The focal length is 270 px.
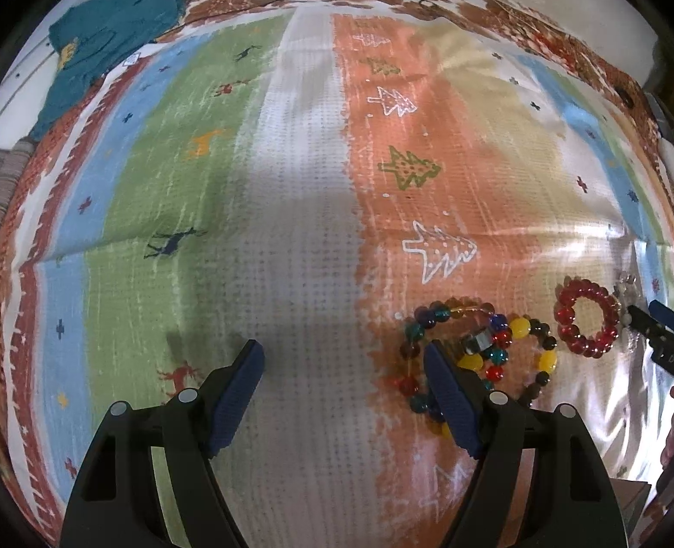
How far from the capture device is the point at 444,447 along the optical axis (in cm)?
10.3

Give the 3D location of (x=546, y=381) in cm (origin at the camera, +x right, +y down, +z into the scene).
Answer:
(12.6, 6.4, 11.1)

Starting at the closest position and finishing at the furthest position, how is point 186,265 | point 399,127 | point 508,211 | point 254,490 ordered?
point 254,490, point 186,265, point 508,211, point 399,127

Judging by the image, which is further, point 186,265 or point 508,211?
point 508,211

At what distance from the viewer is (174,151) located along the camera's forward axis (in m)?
0.155

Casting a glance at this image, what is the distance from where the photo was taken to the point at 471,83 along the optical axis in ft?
0.651

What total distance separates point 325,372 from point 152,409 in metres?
0.075

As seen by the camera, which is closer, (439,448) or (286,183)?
(439,448)

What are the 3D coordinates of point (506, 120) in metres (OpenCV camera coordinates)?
(0.158, -0.146, 0.179)

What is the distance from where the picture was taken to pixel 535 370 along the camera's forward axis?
0.388 ft

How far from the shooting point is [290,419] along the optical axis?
0.105 meters

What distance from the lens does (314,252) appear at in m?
0.122

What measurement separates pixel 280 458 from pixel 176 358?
0.071m

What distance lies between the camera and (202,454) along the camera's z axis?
4.9 centimetres

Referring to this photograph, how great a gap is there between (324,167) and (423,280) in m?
0.089

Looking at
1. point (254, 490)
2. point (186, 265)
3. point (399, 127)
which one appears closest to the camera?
point (254, 490)

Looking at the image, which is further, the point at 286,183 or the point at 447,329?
the point at 286,183

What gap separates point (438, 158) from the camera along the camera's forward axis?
0.160 m

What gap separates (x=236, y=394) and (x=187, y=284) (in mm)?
66

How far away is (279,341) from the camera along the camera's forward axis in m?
0.115

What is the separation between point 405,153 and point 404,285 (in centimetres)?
9.4

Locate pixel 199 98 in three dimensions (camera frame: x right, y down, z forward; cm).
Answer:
(-12.5, -15.9, 17.7)

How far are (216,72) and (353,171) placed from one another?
0.203 meters
